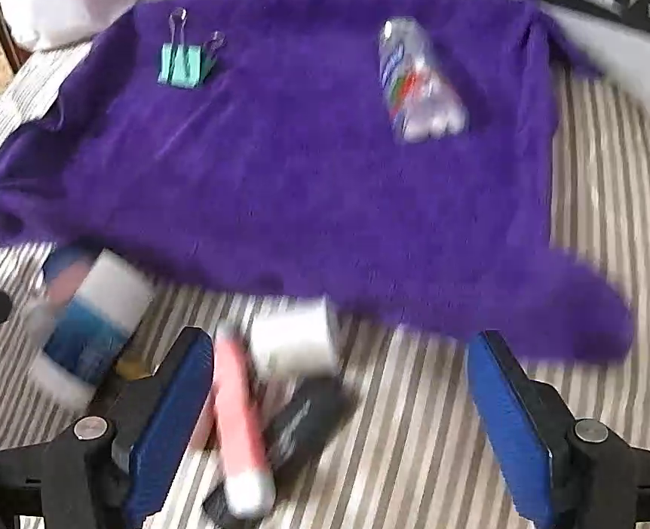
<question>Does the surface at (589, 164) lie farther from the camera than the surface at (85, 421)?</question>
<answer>Yep</answer>
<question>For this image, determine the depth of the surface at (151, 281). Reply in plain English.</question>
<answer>I'd say 23.2 centimeters.</answer>
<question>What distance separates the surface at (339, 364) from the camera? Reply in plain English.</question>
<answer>Roughly 18.4 centimeters.</answer>
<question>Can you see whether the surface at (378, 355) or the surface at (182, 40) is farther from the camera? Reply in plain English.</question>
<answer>The surface at (182, 40) is further away.</answer>
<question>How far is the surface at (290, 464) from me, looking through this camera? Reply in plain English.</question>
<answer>It's roughly 16.9 centimeters from the lens.</answer>
